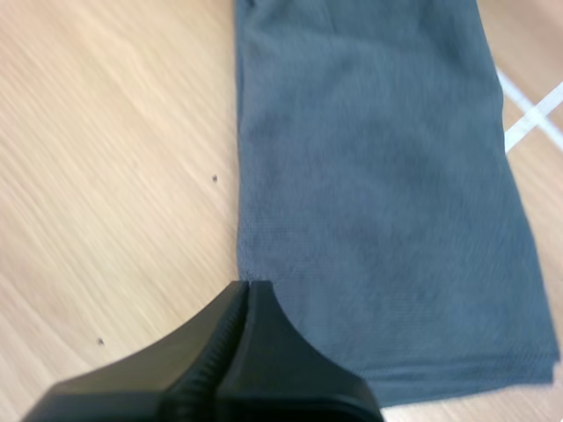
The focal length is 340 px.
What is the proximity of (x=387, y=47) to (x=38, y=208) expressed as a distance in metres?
0.253

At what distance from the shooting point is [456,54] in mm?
255

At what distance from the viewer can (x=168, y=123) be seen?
22.1 centimetres

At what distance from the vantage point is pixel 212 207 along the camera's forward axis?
21.0 cm

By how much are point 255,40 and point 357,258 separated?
0.536 ft

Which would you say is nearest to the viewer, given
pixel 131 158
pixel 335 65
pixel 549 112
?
pixel 131 158

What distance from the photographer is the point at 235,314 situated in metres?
0.094

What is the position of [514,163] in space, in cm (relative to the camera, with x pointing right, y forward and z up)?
(17.2, 25.7, 3.4)

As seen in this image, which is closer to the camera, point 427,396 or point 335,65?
point 427,396

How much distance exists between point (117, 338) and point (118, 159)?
0.343 ft

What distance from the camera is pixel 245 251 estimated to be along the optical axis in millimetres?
202

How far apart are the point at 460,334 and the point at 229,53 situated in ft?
0.789

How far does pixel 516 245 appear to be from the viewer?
0.225 meters

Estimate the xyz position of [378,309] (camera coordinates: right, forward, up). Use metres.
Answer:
(0.055, 0.204, -0.061)

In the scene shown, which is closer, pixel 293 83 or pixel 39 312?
pixel 39 312

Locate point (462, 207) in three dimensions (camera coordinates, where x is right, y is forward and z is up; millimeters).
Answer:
(117, 227, 0)

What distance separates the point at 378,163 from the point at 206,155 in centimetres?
11.3

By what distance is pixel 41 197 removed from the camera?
0.196 meters

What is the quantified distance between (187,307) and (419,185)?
0.541 feet

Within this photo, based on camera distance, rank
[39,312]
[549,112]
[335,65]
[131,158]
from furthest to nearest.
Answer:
[549,112] > [335,65] > [131,158] > [39,312]

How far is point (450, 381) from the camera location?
19.8 cm

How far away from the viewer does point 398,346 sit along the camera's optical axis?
0.198 metres

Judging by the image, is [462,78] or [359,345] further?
[462,78]
